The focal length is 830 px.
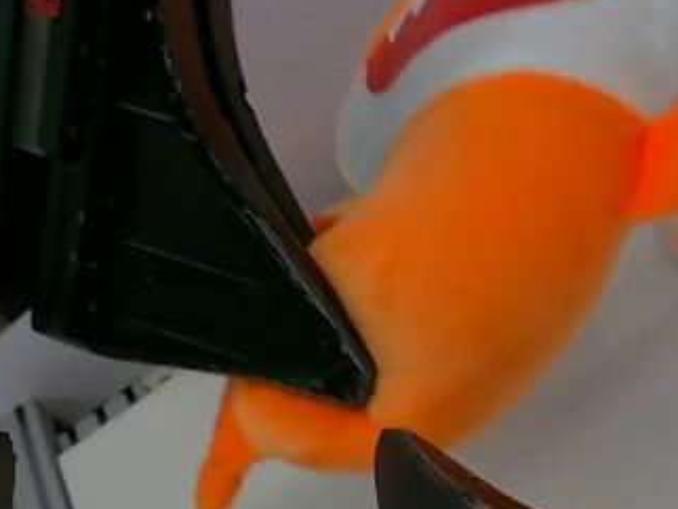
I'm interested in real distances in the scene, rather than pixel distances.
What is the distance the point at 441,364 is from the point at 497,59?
0.076 metres

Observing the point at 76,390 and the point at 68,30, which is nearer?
the point at 68,30

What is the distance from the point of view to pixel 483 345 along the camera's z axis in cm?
19.9

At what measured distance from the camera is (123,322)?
204 mm

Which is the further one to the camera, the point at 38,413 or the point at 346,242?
the point at 38,413

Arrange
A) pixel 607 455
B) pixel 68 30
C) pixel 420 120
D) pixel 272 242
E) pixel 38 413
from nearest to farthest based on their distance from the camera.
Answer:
pixel 68 30
pixel 272 242
pixel 420 120
pixel 607 455
pixel 38 413

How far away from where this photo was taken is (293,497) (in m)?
0.516

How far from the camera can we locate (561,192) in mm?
202

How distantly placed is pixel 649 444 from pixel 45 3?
1.331ft

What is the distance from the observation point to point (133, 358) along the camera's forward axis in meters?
0.207

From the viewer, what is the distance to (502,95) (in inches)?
8.26

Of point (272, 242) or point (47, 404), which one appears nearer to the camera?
point (272, 242)

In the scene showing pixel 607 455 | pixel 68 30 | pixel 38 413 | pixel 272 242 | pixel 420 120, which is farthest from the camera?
pixel 38 413

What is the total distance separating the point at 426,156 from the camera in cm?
20.9

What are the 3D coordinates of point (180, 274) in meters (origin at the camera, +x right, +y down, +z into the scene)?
(-0.039, 0.005, 0.199)

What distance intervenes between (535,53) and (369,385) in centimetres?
9.0

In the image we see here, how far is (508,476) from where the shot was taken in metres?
0.477

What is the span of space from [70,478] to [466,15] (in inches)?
19.59

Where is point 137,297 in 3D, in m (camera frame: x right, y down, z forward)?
(-0.050, 0.011, 0.202)

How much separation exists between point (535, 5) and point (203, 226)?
0.323 feet

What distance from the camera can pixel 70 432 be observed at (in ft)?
2.181

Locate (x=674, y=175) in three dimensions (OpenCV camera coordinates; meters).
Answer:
(0.075, -0.017, 0.201)
